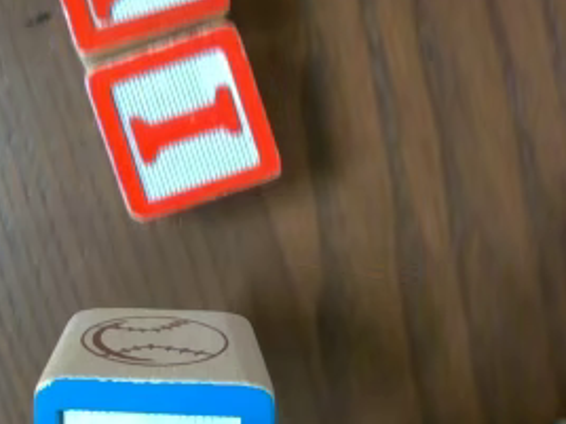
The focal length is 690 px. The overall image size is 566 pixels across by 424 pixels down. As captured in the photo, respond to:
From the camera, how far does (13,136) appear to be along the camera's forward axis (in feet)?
0.476

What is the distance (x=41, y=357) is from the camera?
0.488 ft

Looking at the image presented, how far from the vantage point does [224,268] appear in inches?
6.11

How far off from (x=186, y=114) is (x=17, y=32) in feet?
0.170

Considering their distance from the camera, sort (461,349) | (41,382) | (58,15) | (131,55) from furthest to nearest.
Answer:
(461,349) > (58,15) > (131,55) > (41,382)

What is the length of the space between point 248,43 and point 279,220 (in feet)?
0.130

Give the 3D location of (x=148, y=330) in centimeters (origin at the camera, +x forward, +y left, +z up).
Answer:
(10.0, 2.0, -1.8)

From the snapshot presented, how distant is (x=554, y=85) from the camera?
167 millimetres

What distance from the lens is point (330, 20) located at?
0.514 ft

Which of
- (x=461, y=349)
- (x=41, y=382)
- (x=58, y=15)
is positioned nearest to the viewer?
(x=41, y=382)

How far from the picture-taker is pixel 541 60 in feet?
0.544

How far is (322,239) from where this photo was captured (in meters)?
0.159

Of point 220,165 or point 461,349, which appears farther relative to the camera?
point 461,349

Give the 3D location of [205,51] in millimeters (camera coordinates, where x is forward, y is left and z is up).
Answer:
(122, 14, 28)

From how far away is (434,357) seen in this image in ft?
0.541

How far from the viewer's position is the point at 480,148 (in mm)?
164

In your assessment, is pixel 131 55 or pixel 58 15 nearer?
pixel 131 55

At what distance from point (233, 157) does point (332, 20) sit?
5.0cm

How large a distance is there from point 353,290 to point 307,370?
0.069ft

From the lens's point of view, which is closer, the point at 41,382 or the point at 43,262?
the point at 41,382

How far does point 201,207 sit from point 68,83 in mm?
40

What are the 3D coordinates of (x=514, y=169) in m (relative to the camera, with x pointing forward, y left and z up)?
(0.166, -0.050, 0.009)

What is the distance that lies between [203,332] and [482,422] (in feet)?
0.305
